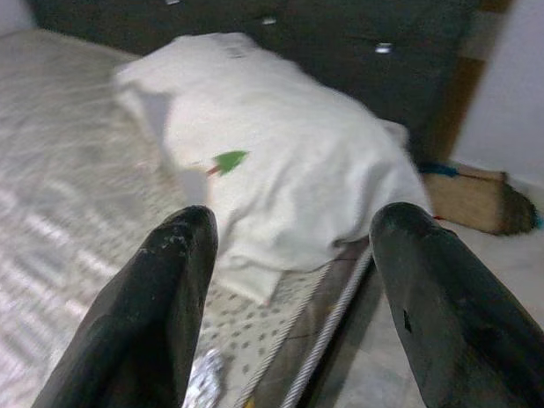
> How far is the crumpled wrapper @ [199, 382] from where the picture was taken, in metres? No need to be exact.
0.40 metres.
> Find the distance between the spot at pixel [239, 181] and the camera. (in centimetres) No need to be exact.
48 centimetres.
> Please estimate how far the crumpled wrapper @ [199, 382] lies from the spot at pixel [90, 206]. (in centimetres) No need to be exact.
37 centimetres.
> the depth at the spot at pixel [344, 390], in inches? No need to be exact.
31 inches.
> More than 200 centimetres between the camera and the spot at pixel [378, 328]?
No.
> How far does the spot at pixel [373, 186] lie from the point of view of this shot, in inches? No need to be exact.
20 inches.
